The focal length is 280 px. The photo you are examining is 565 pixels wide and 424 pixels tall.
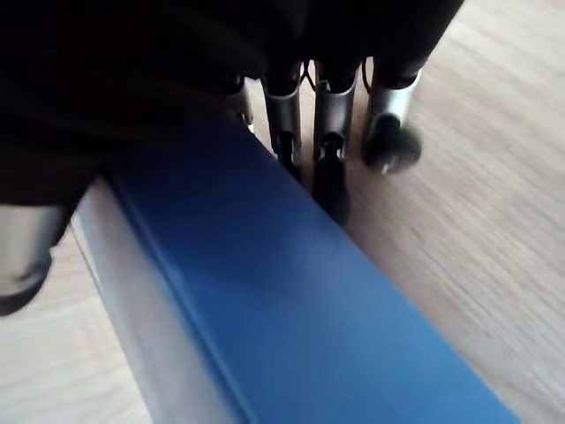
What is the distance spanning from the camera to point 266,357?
6.7 centimetres

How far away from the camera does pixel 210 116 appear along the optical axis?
0.11m

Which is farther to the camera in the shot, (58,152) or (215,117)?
(215,117)

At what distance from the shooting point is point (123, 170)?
88mm

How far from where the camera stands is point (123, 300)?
0.486 ft

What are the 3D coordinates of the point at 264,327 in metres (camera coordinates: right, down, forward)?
(-0.001, 0.025, 0.069)

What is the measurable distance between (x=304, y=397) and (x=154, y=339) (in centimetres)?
7.2

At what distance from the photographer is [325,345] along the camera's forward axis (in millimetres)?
76

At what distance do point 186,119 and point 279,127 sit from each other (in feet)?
0.16

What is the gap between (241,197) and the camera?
0.09 metres

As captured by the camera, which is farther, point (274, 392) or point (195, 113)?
point (195, 113)

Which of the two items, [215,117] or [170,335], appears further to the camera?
[215,117]

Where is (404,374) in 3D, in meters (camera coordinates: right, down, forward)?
(0.040, 0.044, 0.082)

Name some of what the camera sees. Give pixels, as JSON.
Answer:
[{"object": "blue folder", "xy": [292, 299]}]

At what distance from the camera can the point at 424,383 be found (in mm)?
81

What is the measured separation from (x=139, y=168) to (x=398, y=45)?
83mm

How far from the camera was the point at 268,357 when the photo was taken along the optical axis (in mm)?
67
